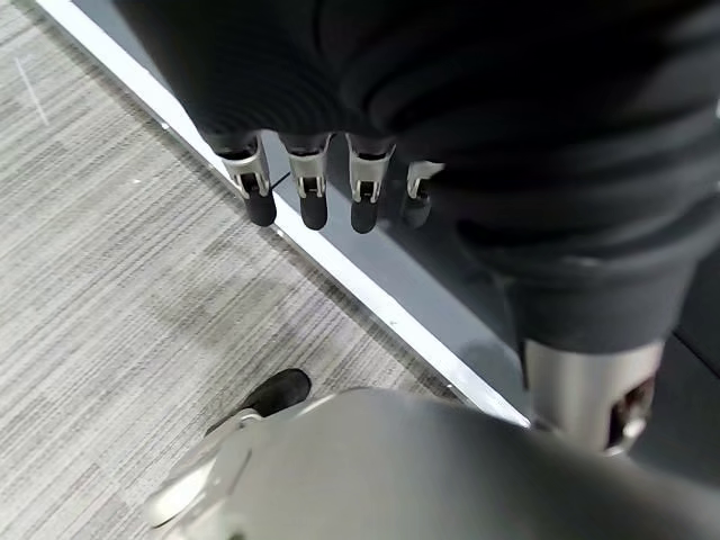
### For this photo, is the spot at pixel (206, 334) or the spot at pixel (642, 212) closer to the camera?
The spot at pixel (642, 212)

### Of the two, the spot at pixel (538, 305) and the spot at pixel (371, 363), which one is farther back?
The spot at pixel (371, 363)

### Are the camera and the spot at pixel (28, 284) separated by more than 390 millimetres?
Yes

